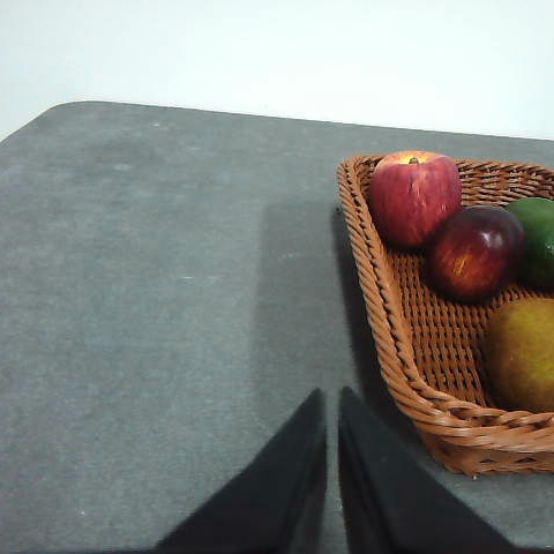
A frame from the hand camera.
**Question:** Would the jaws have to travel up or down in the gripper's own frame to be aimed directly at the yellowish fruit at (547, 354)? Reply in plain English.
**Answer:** Move the gripper down.

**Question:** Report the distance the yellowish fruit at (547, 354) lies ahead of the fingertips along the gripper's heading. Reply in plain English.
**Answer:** I'd say 12.4 centimeters.

